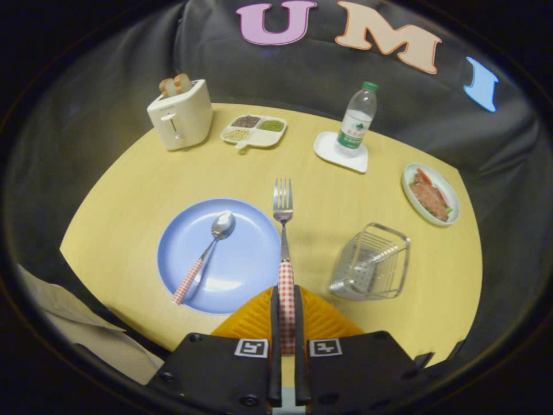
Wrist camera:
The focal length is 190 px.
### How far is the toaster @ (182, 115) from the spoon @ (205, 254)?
From the toaster @ (182, 115) to the spoon @ (205, 254) it is 0.352 m.

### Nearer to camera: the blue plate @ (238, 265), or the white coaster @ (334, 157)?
In this photo, of the blue plate @ (238, 265) and the white coaster @ (334, 157), the one closer to the camera is the blue plate.

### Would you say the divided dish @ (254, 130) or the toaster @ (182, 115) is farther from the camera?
Of the divided dish @ (254, 130) and the toaster @ (182, 115), the camera is farther from the divided dish.

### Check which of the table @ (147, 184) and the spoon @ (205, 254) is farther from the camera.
When the table @ (147, 184) and the spoon @ (205, 254) are compared by camera distance, the farther is the table.

